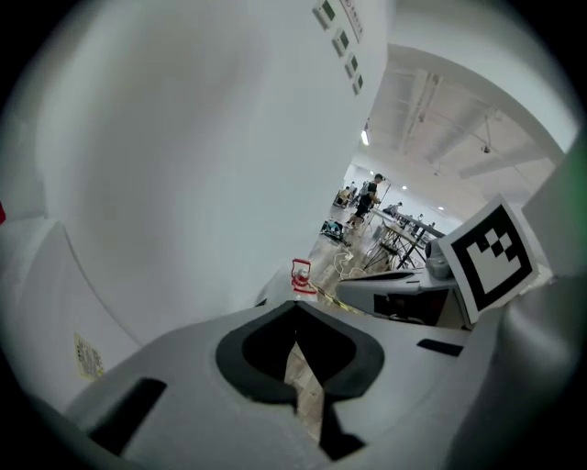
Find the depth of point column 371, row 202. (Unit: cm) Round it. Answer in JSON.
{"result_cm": 355}
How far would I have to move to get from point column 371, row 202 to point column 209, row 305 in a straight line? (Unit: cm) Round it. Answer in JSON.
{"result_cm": 418}
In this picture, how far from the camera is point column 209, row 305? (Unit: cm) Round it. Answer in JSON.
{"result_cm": 45}
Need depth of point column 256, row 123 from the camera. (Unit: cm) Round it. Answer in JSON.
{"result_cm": 26}
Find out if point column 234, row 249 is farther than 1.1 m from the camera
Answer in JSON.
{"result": false}
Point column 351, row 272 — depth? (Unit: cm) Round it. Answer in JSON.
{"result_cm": 181}
